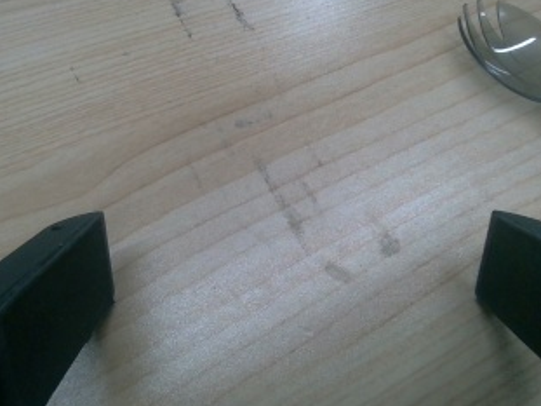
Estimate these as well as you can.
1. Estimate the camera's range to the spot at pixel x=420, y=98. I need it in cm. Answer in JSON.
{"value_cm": 13.1}
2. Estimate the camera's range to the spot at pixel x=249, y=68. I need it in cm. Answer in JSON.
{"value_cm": 13.4}
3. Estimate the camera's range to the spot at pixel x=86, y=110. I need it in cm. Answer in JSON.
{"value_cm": 12.4}
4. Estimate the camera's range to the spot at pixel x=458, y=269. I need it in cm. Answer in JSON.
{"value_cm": 10.5}
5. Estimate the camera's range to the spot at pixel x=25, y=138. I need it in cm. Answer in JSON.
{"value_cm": 11.8}
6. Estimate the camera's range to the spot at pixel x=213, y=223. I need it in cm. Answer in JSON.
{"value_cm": 10.8}
